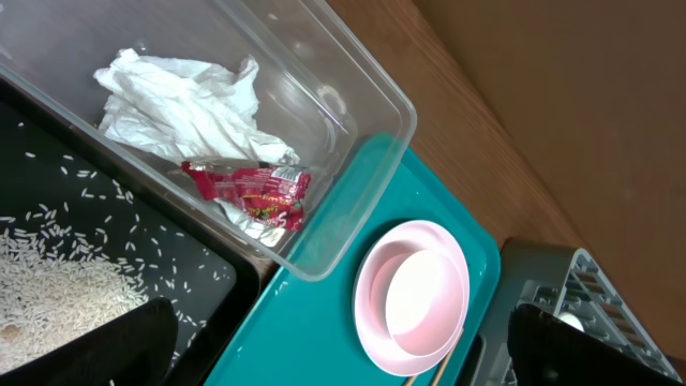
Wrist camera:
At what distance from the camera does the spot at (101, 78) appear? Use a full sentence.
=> Along the camera's viewing axis, the spot at (101, 78) is 25.7 centimetres out.
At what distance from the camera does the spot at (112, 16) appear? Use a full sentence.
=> Along the camera's viewing axis, the spot at (112, 16) is 28.5 centimetres out.
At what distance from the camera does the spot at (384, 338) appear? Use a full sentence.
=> Along the camera's viewing axis, the spot at (384, 338) is 40.7 centimetres out.
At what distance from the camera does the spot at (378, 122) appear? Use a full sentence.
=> Along the camera's viewing axis, the spot at (378, 122) is 36.2 centimetres out.
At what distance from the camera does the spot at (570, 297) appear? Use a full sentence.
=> Along the camera's viewing axis, the spot at (570, 297) is 55.8 centimetres out.
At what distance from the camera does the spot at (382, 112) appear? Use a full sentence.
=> Along the camera's viewing axis, the spot at (382, 112) is 34.1 centimetres out.
